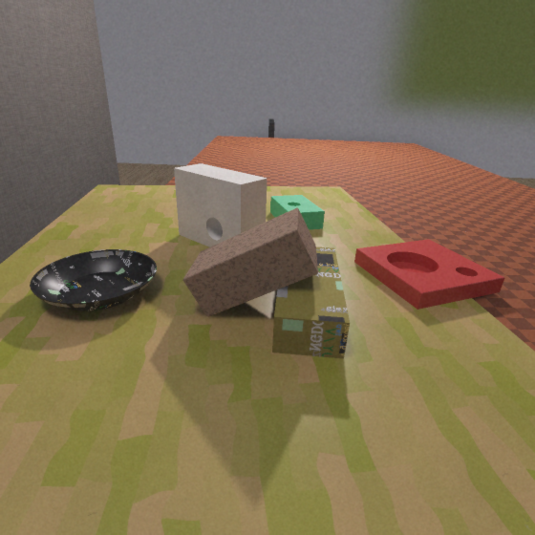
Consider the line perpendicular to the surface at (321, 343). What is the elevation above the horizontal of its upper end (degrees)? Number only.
0

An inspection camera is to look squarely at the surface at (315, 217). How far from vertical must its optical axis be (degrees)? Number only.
89

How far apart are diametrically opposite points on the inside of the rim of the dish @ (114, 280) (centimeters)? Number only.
8.3

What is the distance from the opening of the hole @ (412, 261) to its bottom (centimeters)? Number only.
1.0

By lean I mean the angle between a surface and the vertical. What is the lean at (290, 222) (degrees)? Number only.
61

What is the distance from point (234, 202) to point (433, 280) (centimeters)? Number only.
17.6

